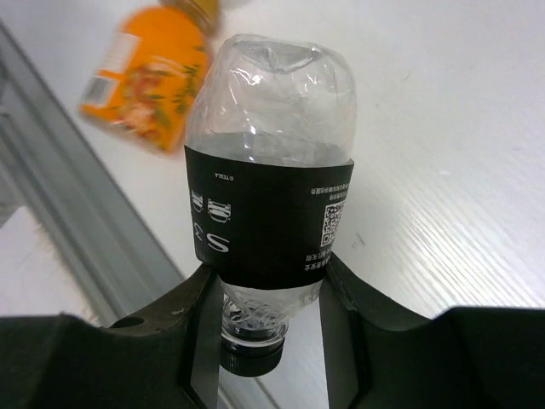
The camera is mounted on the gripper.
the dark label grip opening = 2.2 in
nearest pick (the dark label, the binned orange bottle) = the dark label
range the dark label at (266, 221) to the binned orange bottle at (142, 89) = 5.6 in
